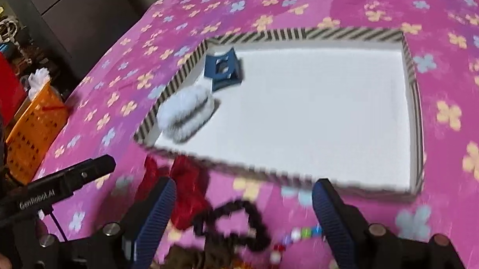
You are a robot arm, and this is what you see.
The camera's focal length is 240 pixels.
pixel of the striped-rim tray ... (414, 101)
pixel of the fluffy white hair clip ... (187, 112)
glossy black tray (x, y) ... Not in frame
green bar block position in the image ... Not in frame
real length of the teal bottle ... No teal bottle in this image
